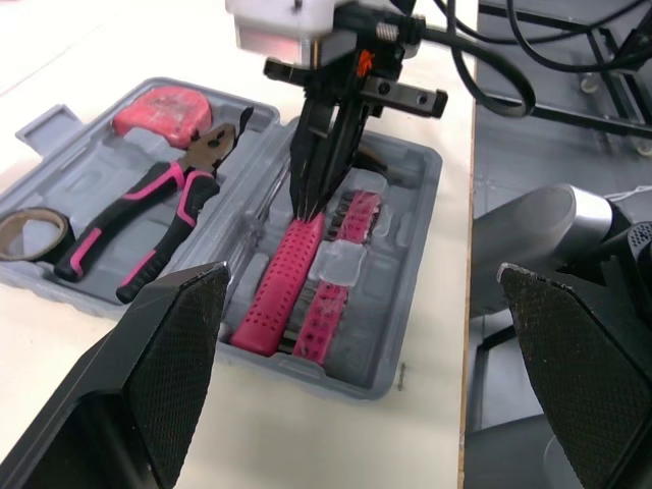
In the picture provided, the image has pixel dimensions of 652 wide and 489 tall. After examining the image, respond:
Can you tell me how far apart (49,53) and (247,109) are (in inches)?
8.72

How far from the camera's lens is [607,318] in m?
0.067

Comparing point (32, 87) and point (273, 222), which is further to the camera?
point (32, 87)

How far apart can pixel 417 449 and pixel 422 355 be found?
4.8 centimetres

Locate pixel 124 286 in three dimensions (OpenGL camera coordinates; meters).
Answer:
(-0.107, -0.024, -0.205)

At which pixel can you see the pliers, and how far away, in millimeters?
[188,221], 239 millimeters

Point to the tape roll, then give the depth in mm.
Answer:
(25, 229), 226 mm

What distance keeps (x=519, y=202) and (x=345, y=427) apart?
1.084ft

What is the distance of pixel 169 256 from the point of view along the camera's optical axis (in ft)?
0.741

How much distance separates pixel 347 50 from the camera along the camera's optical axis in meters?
0.178

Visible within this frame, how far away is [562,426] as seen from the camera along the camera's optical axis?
76 mm

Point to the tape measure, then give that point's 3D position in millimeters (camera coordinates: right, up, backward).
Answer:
[164,113], at (-123, 94, -294)

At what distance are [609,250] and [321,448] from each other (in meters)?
0.278

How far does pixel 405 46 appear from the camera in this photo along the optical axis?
18.3 cm

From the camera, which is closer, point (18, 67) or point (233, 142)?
point (233, 142)

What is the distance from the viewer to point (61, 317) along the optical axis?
0.201 metres

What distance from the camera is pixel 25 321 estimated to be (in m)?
0.198

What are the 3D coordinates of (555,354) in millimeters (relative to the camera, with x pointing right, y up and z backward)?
(45, -23, -79)

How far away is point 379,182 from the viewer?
0.920ft

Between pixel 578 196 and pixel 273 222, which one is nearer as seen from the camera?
pixel 273 222
